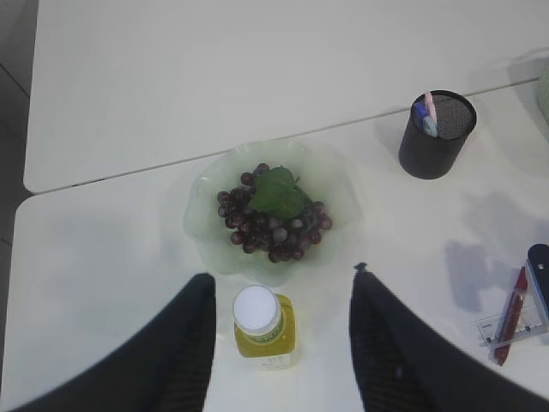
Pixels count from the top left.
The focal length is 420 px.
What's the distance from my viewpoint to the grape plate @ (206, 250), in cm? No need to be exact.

60 centimeters

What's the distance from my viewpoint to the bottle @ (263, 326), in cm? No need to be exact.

35 centimeters

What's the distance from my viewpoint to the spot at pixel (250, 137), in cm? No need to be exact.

69 centimeters

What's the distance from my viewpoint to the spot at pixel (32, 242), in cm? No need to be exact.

63 centimeters

